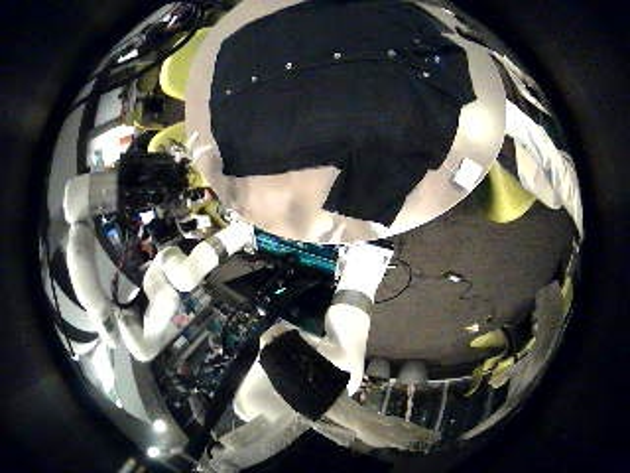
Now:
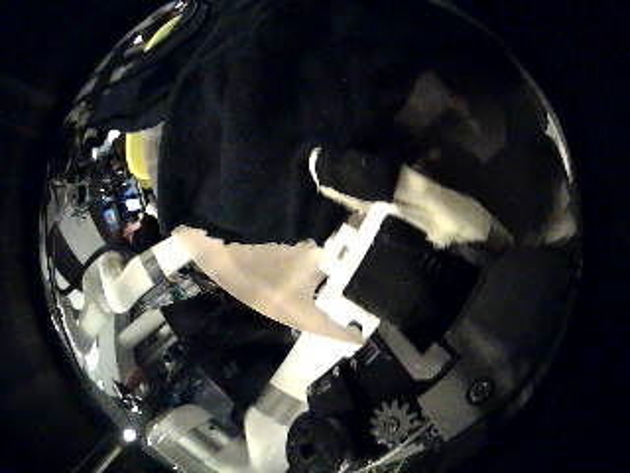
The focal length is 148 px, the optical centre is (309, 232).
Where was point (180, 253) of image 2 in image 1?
[240, 236]
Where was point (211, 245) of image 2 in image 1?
[304, 207]
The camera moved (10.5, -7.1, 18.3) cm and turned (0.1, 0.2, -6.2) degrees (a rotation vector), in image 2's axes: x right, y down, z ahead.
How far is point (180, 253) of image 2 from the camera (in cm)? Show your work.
In image 1: (240, 236)
Lens distortion: too large to triangulate
Estimated depth ≈ 32.5 cm
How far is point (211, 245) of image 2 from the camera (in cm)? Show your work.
In image 1: (304, 207)
Lens distortion: too large to triangulate
Estimated depth ≈ 14.9 cm
